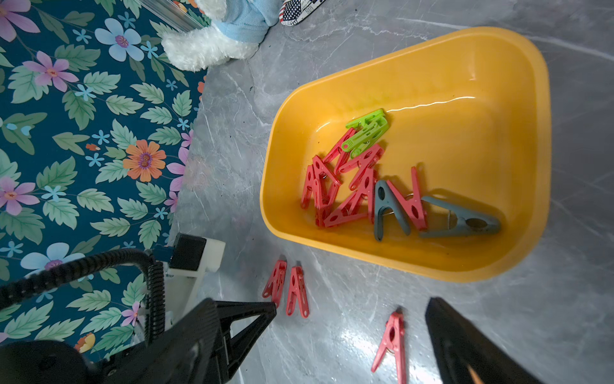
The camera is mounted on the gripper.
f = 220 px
### does point (91, 236) sit closer to the lens than the storage box seen at (538, 132) does
True or false?
false

### What distance is point (441, 48) from the camera at in inches? Digits only.
6.5

### Which is further off, point (551, 307) or point (327, 320)?
point (327, 320)

### Quick one: depth of point (278, 123) in inches? Digits only.
10.4

### What distance is there between the storage box seen at (538, 132) and point (551, 307) in inches? Digits only.
4.6

